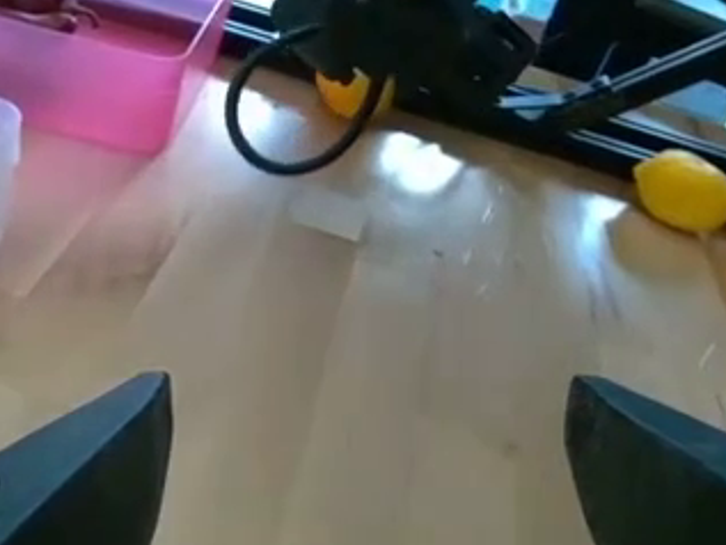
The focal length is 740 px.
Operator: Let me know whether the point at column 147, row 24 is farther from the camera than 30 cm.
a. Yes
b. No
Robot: a.
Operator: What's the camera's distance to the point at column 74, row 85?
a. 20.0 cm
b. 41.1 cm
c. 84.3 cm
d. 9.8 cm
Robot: b.
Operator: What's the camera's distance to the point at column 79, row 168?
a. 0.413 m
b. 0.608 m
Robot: a.
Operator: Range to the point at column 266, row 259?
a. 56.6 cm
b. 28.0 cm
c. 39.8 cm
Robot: c.
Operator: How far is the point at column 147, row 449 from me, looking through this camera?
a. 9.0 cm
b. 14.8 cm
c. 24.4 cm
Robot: a.
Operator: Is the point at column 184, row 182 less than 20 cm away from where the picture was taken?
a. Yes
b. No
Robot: b.
